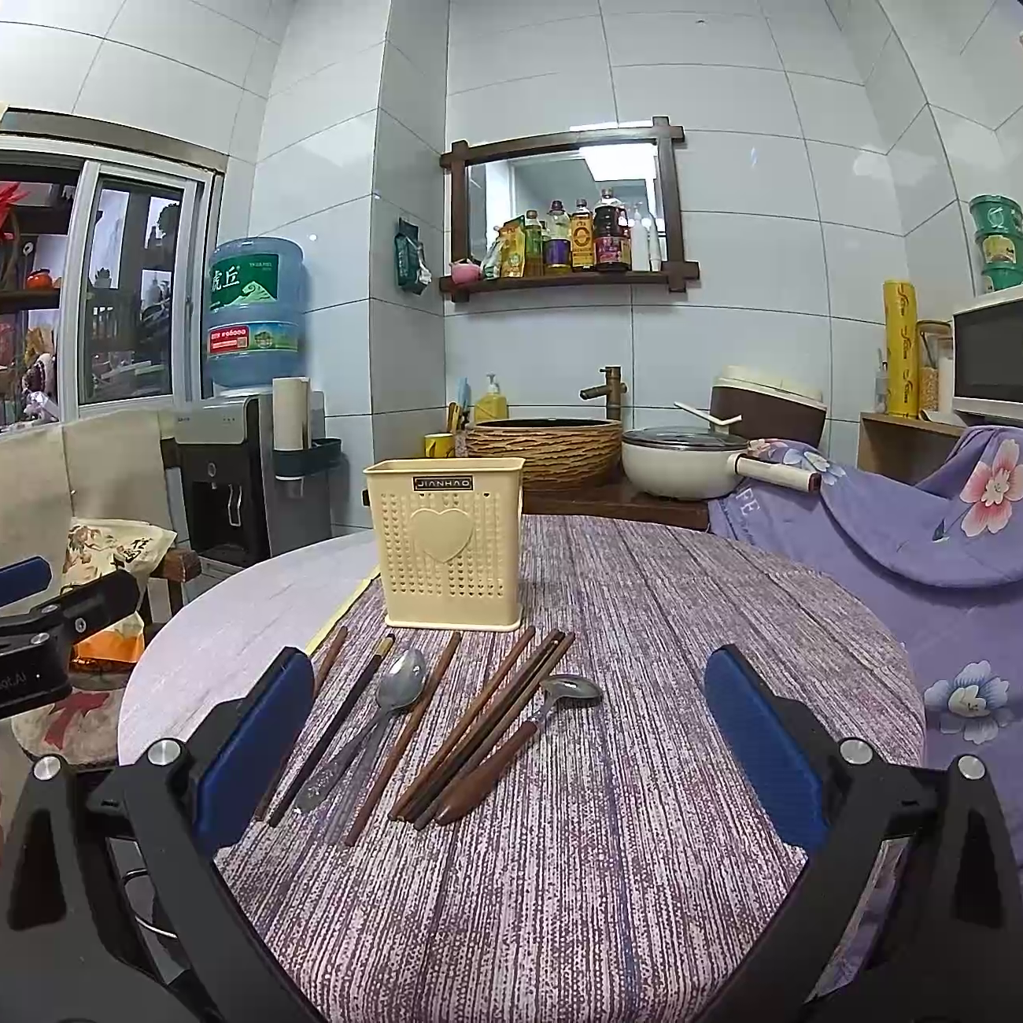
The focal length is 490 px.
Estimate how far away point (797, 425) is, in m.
0.973
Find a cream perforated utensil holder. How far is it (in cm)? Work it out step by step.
Position in the image: (443, 516)
Endpoints: (378, 544), (518, 544)
Apparent size = 518 - 378 = 140 px
True size ~ 13.0 cm
Depth = focal length * true size / apparent size = 490 * 13.0 / 140 = 45.5 cm
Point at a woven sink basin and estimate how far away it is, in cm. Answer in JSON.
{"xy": [566, 452], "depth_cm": 101.5}
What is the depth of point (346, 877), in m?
0.177
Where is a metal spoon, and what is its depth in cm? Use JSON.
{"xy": [469, 793], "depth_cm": 23.7}
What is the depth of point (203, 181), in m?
0.978
